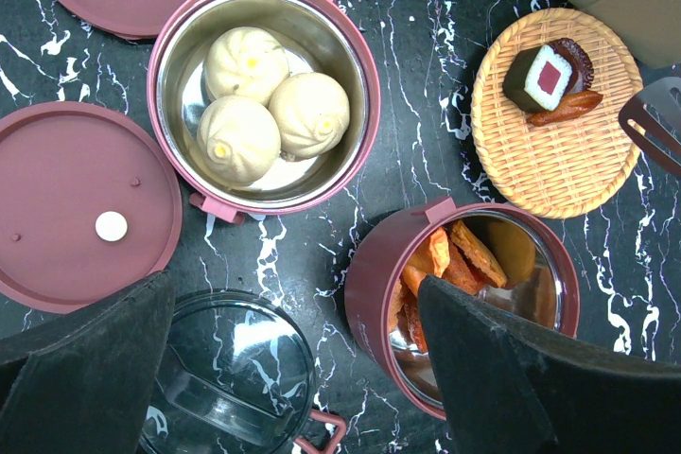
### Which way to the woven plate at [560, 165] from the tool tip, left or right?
Right.

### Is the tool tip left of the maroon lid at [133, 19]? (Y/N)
N

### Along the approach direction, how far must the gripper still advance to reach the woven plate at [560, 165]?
198 mm more.

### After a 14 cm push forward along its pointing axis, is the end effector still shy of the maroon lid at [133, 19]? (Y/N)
Y

